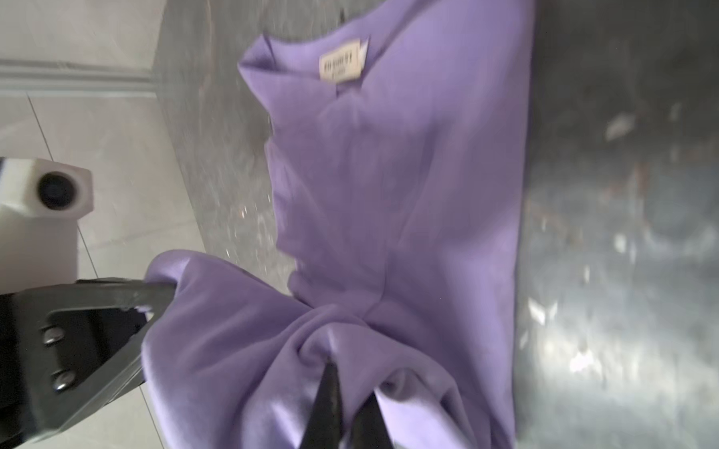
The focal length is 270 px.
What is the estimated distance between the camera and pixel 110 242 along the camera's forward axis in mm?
507

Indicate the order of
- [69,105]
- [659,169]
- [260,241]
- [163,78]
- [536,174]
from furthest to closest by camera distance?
[69,105] → [163,78] → [260,241] → [536,174] → [659,169]

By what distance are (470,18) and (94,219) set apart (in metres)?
0.67

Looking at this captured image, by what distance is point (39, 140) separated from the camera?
441 millimetres

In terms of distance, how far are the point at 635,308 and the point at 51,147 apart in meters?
0.75

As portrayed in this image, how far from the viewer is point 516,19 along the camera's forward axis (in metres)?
0.10

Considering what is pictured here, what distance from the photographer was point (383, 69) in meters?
0.14

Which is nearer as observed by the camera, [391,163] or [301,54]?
[391,163]

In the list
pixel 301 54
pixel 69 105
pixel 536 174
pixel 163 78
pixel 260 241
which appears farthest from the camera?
pixel 69 105

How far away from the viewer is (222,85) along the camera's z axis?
0.29 meters

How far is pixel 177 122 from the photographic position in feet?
1.44

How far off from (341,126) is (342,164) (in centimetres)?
2.3

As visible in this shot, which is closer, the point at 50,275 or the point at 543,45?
the point at 543,45

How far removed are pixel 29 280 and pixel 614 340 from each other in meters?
0.28

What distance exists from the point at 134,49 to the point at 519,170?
623 millimetres

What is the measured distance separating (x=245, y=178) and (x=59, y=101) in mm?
457

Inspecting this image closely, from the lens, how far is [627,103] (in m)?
0.09

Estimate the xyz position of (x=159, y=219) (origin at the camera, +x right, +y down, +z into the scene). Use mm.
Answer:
(-431, -10, 563)

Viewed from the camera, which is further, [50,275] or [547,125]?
[50,275]

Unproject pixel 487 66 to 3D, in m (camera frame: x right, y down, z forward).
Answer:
(0.051, -0.059, 0.110)

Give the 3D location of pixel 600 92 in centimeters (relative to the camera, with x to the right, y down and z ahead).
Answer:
(8.1, -4.2, 9.5)

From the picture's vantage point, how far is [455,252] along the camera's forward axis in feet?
0.46

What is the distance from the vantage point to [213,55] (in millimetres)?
284
